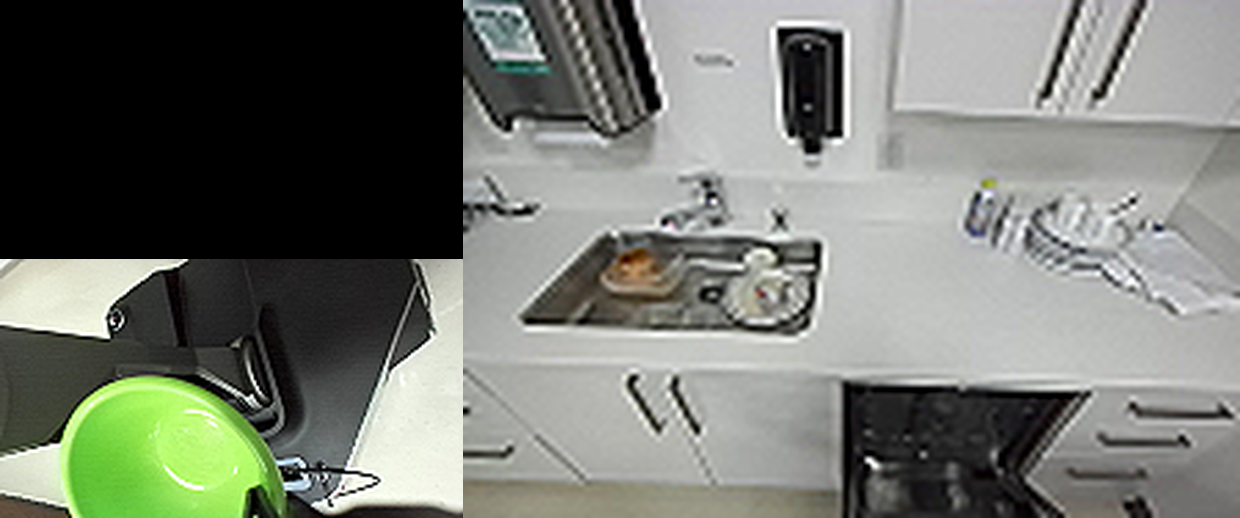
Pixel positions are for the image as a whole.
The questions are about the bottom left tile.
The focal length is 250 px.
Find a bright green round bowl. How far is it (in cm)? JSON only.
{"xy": [175, 447], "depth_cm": 17.2}
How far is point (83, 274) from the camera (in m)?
1.098
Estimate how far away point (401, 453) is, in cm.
61.9
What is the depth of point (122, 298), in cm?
63.7
